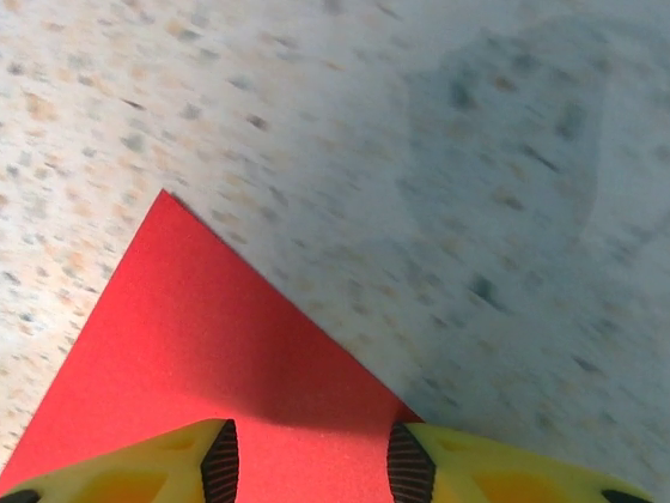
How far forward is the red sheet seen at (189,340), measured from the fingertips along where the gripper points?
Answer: Approximately 1.7 cm.
